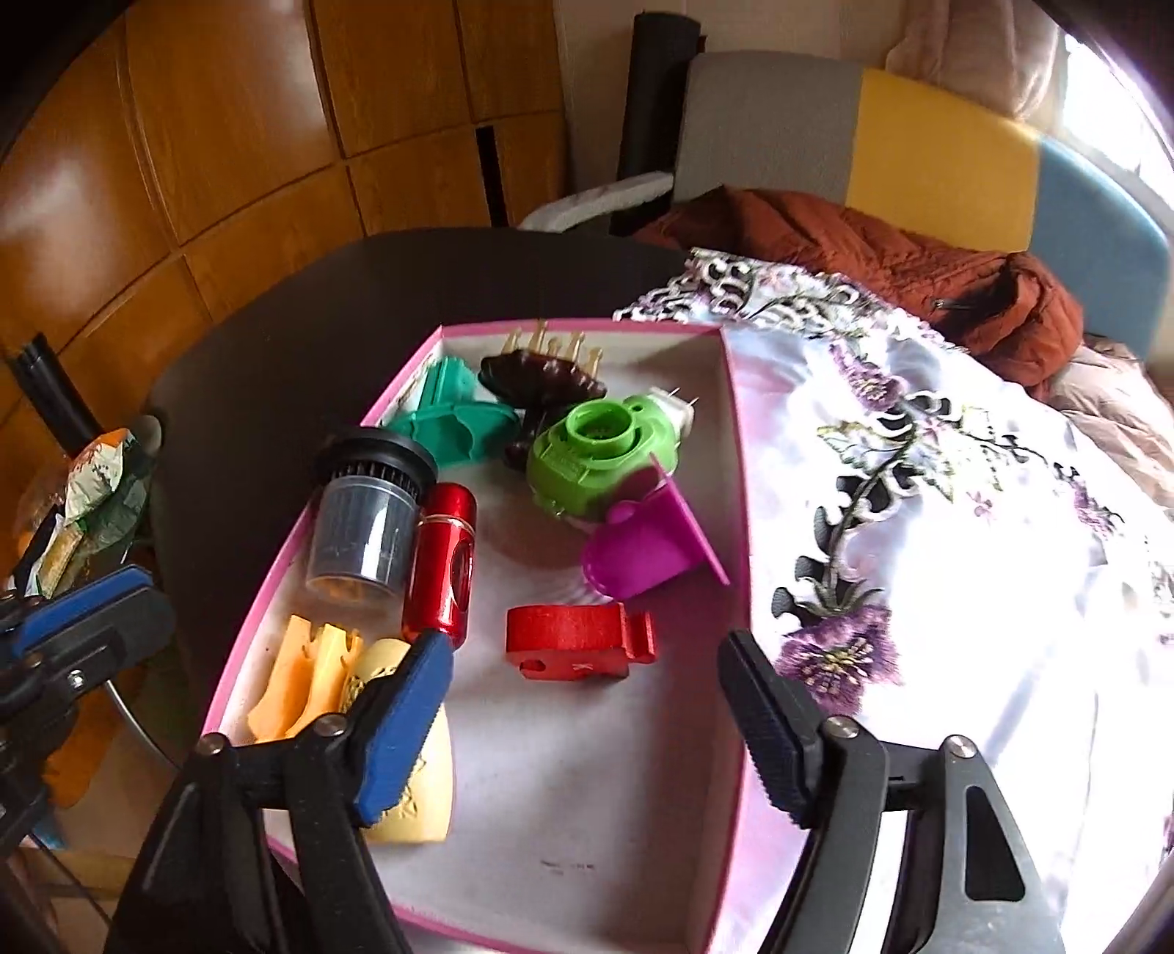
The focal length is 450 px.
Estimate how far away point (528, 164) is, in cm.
98.3
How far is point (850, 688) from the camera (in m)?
0.139
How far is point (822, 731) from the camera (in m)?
0.069
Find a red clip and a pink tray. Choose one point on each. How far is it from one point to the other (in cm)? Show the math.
Red clip: at (579, 643), depth ≈ 13.0 cm
Pink tray: at (737, 470), depth ≈ 17.5 cm
Gap across the image ≈ 8.5 cm
Depth gap = 17.5 - 13.0 = 4.5 cm
Straight-line distance = √(gap across the image² + depth gap²) = √(8.5² + 4.5²) = 9.6 cm
